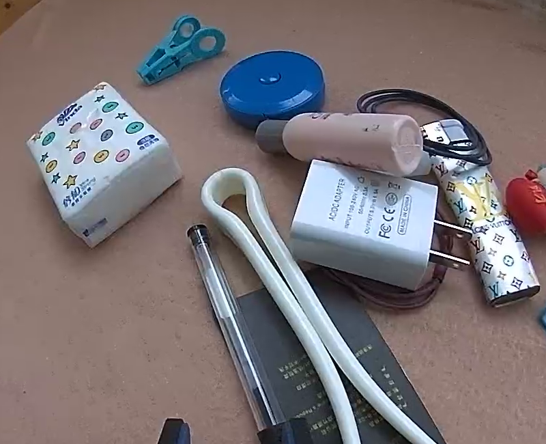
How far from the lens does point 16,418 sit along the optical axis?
14.5 centimetres

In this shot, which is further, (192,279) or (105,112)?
(105,112)

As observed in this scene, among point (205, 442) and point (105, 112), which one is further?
point (105, 112)

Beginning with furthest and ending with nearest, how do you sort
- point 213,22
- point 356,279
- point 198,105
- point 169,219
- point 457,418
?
1. point 213,22
2. point 198,105
3. point 169,219
4. point 356,279
5. point 457,418

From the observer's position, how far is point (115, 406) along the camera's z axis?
142mm

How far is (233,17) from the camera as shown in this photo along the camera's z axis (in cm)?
25.8

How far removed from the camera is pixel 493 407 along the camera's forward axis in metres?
0.121

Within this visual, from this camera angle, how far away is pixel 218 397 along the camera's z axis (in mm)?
138

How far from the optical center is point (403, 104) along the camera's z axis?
0.193 metres

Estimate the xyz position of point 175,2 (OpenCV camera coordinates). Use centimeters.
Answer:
(-6.8, -17.3, 28.7)

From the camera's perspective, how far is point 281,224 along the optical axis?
0.556ft

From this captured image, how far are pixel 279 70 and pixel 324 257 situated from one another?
0.104 m

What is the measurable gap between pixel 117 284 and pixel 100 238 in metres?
0.023

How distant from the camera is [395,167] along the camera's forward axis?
0.443 ft

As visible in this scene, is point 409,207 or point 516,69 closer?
point 409,207

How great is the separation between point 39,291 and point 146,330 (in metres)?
0.065

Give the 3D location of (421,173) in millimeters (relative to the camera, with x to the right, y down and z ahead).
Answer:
(59, -22, 163)

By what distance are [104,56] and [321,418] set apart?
26.6cm

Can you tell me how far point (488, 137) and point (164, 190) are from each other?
5.92 inches

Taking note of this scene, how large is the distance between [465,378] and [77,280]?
0.538ft

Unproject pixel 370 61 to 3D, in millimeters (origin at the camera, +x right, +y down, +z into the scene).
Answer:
(53, -88, 213)

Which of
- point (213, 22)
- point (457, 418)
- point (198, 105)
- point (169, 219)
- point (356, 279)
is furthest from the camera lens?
point (213, 22)

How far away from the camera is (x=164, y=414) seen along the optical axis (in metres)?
0.137
